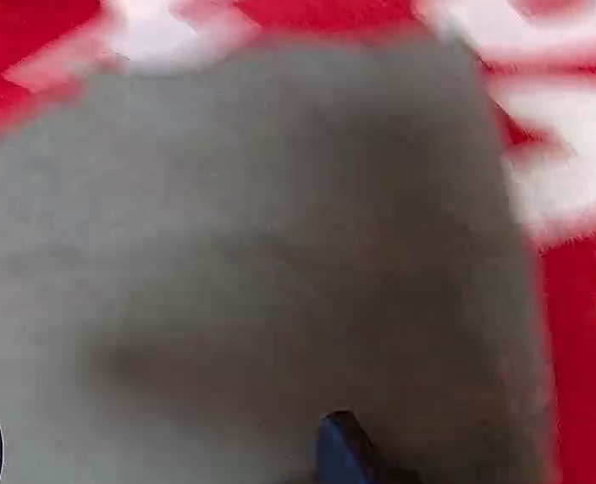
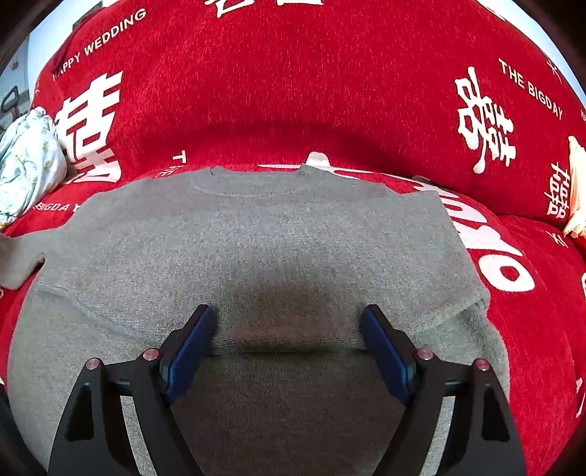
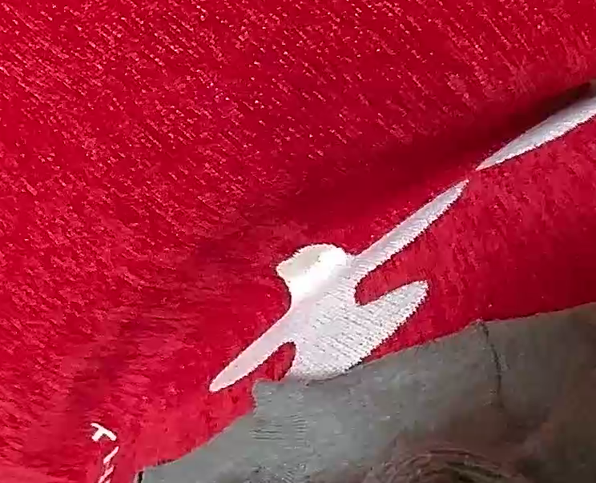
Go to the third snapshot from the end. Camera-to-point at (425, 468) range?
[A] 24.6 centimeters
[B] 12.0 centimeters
B
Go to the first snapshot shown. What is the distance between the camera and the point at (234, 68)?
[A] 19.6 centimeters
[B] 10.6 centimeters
A
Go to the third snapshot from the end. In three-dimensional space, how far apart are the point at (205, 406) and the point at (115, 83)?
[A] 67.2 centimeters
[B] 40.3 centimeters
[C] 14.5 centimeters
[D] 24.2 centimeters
C
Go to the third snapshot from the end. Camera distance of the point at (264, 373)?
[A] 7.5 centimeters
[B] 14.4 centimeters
B
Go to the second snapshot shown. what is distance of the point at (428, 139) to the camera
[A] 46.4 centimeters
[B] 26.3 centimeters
B
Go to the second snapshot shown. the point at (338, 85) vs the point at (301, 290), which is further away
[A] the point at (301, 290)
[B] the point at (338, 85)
B
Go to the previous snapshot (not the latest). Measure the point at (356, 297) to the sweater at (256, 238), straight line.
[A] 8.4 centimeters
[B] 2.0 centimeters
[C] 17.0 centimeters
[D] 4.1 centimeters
A
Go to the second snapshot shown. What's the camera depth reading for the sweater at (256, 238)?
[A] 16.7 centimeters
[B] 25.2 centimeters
A
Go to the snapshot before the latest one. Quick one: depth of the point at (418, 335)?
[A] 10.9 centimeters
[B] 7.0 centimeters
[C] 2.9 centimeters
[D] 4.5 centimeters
A
